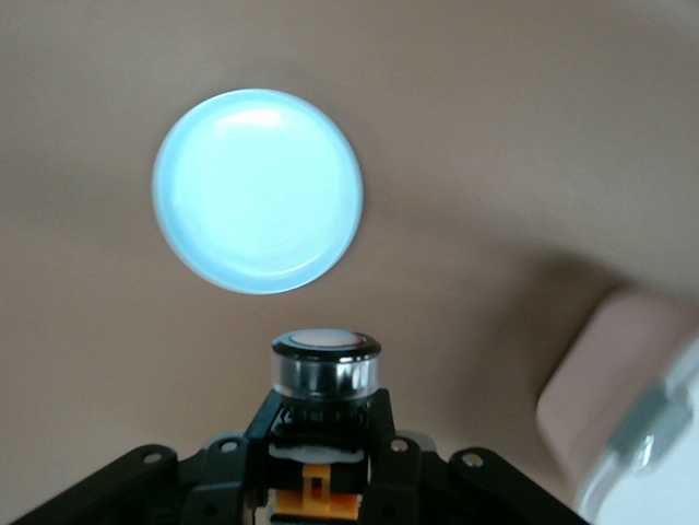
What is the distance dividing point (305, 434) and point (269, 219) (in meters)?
0.302

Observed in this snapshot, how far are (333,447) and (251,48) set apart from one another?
35.3cm

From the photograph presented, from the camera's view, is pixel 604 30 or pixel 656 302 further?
pixel 656 302

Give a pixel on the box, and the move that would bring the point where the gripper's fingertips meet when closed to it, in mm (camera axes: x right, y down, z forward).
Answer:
(643, 439), offset (226, 65, 146)

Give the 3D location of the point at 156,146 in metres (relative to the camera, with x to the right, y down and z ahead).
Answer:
(-0.180, -0.111, 0.386)

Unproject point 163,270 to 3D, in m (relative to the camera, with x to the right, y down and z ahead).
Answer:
(-0.188, 0.003, 0.419)

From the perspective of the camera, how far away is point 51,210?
0.397 m

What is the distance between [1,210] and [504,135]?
478 millimetres

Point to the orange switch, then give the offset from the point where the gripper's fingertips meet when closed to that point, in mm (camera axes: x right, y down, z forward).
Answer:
(324, 360), offset (2, -34, -38)

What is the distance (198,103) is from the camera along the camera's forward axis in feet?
1.237

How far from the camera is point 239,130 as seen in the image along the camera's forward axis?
1.244ft

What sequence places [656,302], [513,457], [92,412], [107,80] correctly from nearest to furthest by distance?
[107,80]
[656,302]
[92,412]
[513,457]

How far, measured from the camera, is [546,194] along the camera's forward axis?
0.415m

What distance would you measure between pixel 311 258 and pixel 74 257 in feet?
0.762

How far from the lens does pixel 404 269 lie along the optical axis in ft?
1.411

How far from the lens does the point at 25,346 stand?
434mm

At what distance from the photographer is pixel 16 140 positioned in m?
0.379

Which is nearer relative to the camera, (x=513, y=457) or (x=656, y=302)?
(x=656, y=302)

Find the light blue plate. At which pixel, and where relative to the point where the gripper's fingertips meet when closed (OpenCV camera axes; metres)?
(258, 188), offset (-0.078, -0.136, 0.231)

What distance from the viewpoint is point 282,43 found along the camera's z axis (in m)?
0.367
